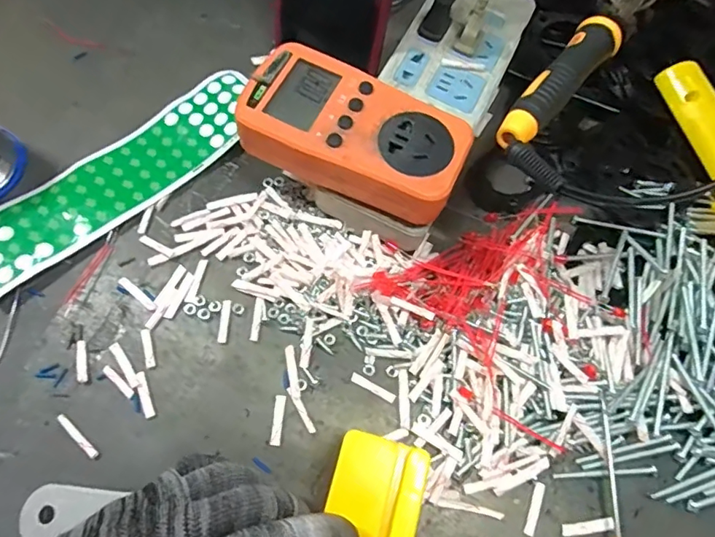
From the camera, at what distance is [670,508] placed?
28.1 centimetres

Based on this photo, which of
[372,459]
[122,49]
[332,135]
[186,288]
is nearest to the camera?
[372,459]

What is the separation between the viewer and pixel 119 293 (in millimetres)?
315

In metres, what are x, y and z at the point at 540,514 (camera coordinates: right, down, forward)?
(0.099, 0.134, 0.276)

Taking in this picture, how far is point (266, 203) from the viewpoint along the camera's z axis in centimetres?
33.4

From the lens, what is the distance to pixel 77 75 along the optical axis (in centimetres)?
38.4

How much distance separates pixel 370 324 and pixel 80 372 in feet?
0.561

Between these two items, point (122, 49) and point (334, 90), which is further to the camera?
point (122, 49)

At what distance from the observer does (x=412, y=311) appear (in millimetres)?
303

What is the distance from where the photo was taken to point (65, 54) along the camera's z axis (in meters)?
0.385

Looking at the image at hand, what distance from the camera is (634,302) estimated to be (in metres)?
0.317

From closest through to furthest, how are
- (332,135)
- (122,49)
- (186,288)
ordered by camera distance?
(332,135) → (186,288) → (122,49)

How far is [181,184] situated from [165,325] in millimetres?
99

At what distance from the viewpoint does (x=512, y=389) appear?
0.956 feet

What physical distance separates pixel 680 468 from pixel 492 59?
11.18 inches

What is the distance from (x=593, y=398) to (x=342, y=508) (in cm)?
15.9

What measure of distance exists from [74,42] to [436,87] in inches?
10.98

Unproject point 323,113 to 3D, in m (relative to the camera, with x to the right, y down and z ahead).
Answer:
(-0.019, -0.086, 0.283)

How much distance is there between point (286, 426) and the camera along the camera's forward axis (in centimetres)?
28.8

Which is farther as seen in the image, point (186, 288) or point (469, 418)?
point (186, 288)

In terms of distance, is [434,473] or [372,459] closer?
[372,459]

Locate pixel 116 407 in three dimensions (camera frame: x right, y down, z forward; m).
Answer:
(-0.138, 0.079, 0.288)

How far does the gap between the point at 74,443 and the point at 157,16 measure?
1.067 feet
